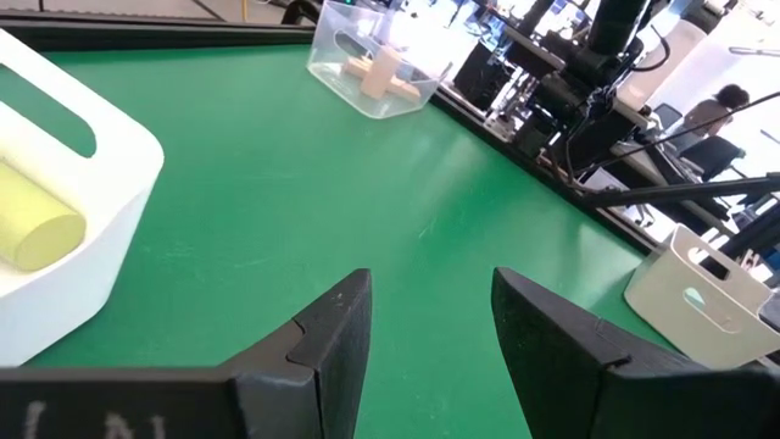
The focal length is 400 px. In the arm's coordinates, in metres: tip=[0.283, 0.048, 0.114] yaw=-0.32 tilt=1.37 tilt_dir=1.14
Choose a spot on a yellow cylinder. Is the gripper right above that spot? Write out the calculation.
Yellow cylinder: pixel (35, 226)
Spot straight below the gripper: below the picture
Gap right in the picture ≈ -0.133 m
Gap up in the picture ≈ 0.054 m
Picture right, in the arm's axes = (cos(yaw), sin(yaw)) = (cos(-0.32), sin(-0.32)) = (0.949, -0.315)
Picture up, in the arm's axes = (-sin(yaw), cos(yaw)) = (0.315, 0.949)
Move = gap right × picture right + gap up × picture up = -0.133 × (0.949, -0.315) + 0.054 × (0.315, 0.949) = (-0.109, 0.093) m
Goal = tip + move = (0.283, 0.048) + (-0.109, 0.093) = (0.174, 0.141) m
Distance to move = √((-0.109)² + 0.093²) = 0.143 m
Lined up (within 0.02 m)? 0.143 ≥ 0.02, so no
